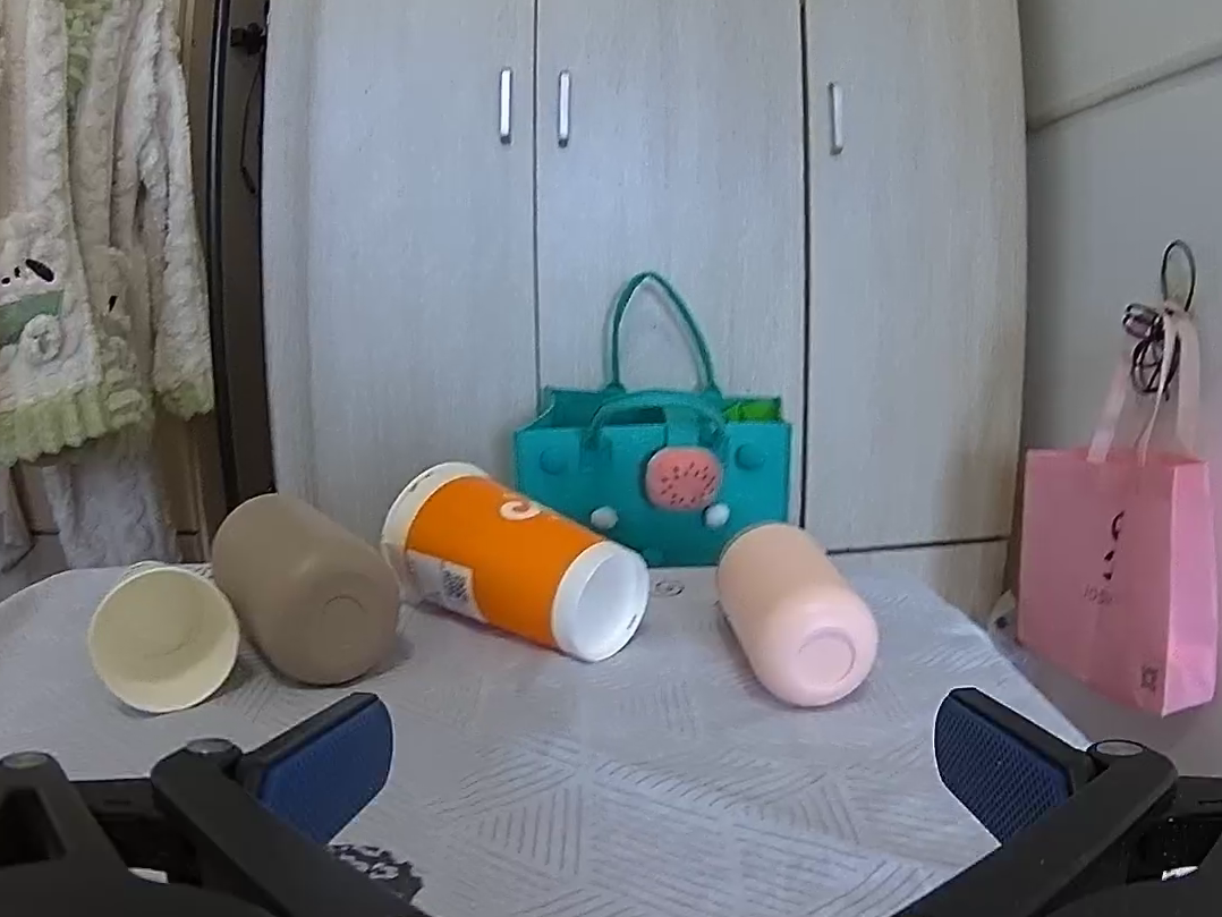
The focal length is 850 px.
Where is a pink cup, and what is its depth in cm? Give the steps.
Pixel: (798, 617)
Opposite edges: (742, 655), (842, 576)
Apparent size = √((842 - 742)² + (655 - 576)²) = 127 px
Physical size ≈ 5.6 cm
Depth = focal length × physical size / apparent size = 850 × 5.6 / 127 = 37.5 cm
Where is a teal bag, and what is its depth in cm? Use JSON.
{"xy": [656, 473], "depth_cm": 84.3}
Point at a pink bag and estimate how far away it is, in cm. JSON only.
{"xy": [1121, 586], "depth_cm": 79.5}
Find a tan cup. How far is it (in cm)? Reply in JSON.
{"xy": [305, 592], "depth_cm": 34.8}
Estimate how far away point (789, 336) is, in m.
1.053
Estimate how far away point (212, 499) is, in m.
1.122
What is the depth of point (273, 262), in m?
0.924
